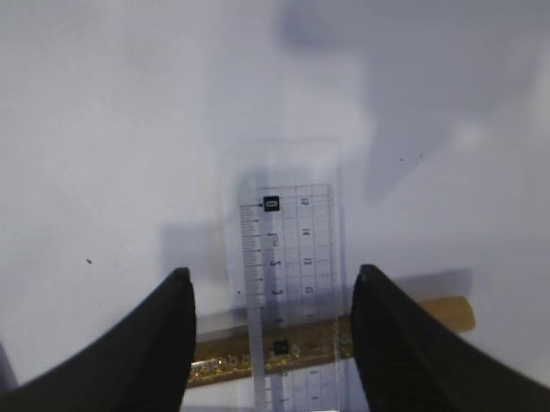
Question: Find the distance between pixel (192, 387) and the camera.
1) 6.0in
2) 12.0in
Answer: 1)

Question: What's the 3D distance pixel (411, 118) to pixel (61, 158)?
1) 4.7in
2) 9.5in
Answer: 1)

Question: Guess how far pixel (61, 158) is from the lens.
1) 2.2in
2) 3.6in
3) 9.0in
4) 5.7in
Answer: 4)

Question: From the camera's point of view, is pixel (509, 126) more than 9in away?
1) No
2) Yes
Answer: 1)

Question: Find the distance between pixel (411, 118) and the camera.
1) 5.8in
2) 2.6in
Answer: 1)

